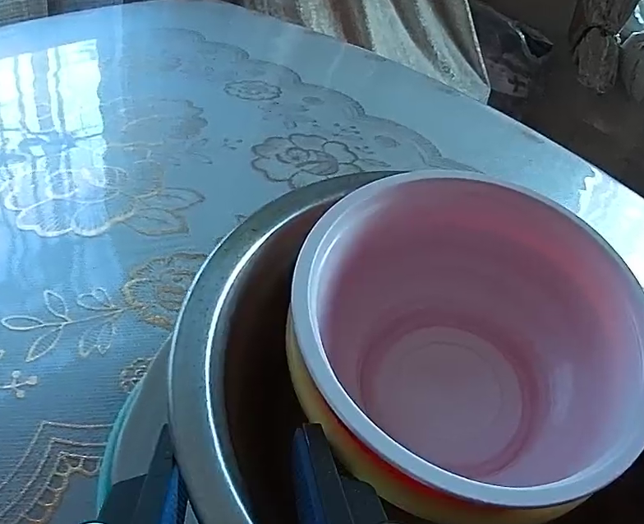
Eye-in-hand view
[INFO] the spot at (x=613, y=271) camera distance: 152 millimetres.
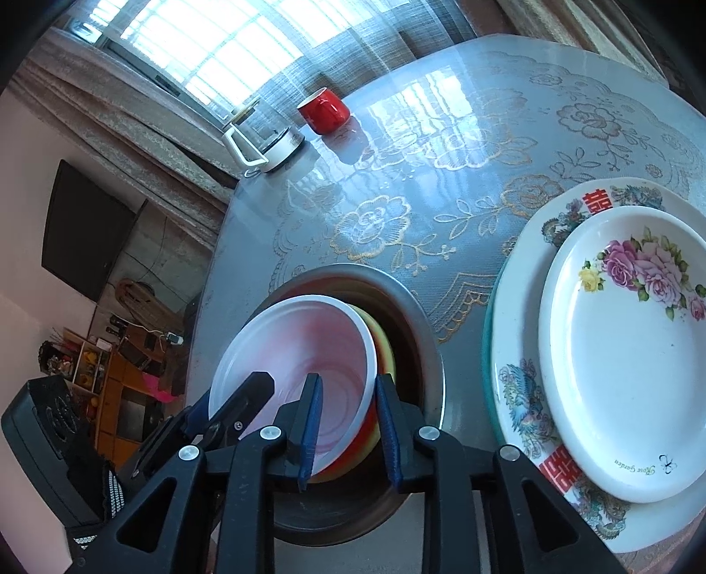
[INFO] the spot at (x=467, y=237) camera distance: 194 millimetres.
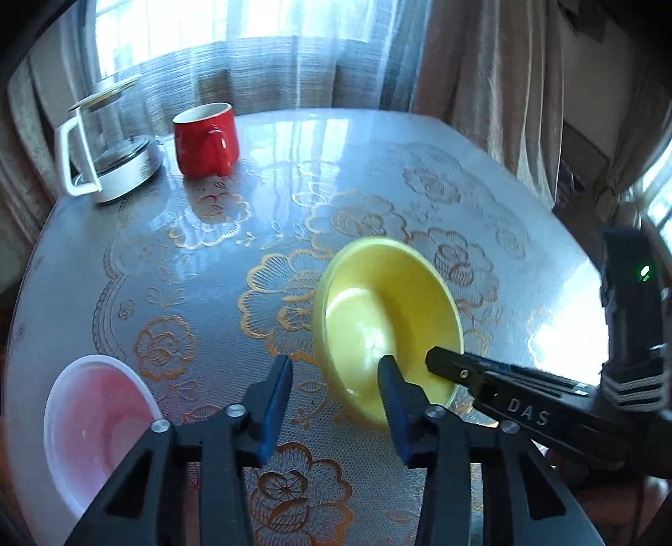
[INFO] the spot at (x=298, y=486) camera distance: 131 millimetres.
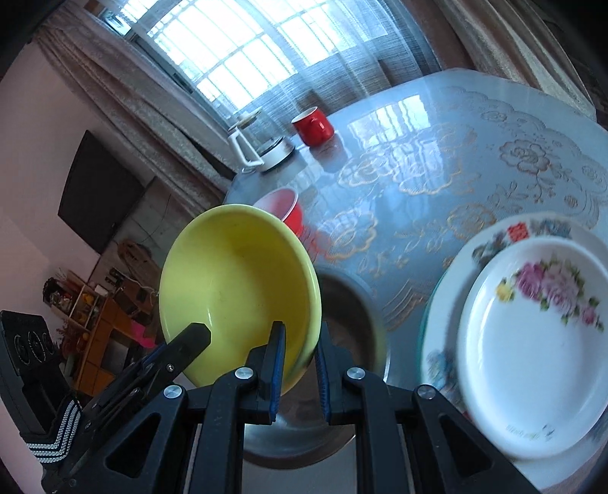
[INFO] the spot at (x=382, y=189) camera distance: 307 millimetres.
